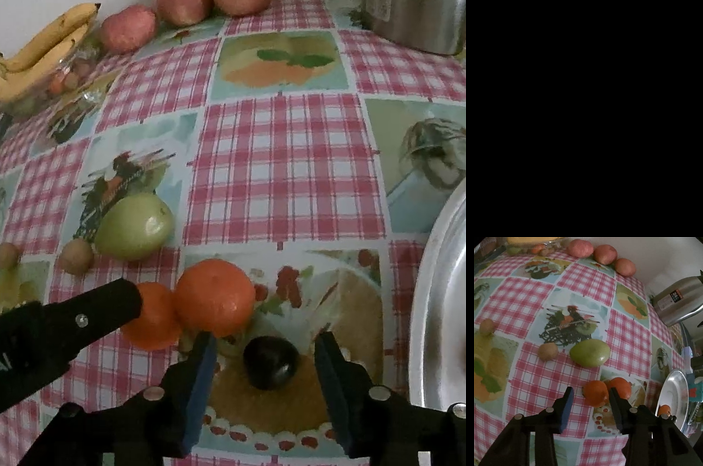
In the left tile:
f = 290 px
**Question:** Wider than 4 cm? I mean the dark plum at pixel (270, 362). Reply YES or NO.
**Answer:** NO

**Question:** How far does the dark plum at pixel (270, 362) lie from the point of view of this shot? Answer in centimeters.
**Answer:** 12.7 cm

